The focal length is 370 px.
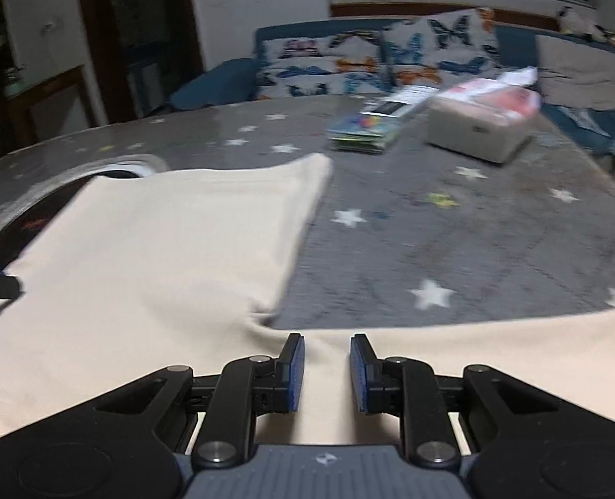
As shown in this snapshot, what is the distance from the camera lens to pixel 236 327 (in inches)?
7.09

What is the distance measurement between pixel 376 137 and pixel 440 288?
19.8 cm

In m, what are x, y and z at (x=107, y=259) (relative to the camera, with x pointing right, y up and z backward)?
(-0.156, -0.008, -0.261)

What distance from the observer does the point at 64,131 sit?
2.338 metres

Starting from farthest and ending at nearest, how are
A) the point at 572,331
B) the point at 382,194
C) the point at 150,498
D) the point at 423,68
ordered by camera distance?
the point at 423,68 > the point at 382,194 > the point at 572,331 > the point at 150,498

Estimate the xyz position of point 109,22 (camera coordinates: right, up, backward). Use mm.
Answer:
(-1440, 1615, -2031)

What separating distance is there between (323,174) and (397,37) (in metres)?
1.707

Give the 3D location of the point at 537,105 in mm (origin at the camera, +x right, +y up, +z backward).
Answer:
(249, 159, -329)

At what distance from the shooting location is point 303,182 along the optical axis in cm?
30.1

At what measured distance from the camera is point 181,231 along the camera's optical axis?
0.275 metres

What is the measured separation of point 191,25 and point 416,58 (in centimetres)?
132.8

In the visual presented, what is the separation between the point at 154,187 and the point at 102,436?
0.334 meters

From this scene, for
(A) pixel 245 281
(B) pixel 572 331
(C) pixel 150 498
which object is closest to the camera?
(C) pixel 150 498

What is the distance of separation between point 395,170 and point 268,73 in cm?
163.7

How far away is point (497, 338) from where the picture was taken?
0.535 ft

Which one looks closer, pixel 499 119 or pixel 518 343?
pixel 518 343

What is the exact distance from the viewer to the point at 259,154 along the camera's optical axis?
389 millimetres

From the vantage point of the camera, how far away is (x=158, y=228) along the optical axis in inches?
11.17

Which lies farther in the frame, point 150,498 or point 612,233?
point 612,233

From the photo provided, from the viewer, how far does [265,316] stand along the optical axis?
0.197 meters

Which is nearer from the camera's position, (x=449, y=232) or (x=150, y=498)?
(x=150, y=498)

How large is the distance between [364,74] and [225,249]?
5.515 feet

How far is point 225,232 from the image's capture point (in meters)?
0.264
